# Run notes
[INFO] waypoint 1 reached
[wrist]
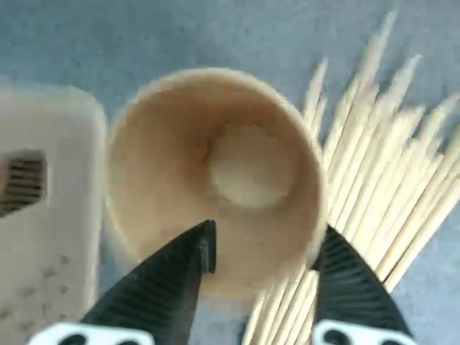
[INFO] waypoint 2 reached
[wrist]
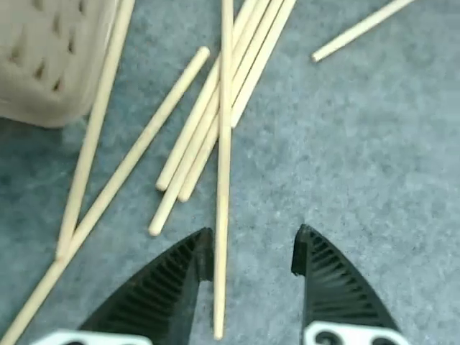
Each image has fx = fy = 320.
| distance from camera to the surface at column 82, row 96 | 14.4 cm. |
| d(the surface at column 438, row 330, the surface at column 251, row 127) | 15.1 cm. |
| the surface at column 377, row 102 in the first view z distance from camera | 19.2 cm. |
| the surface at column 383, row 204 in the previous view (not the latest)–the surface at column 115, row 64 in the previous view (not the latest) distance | 17.6 cm. |
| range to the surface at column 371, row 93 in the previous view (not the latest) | 19.2 cm. |
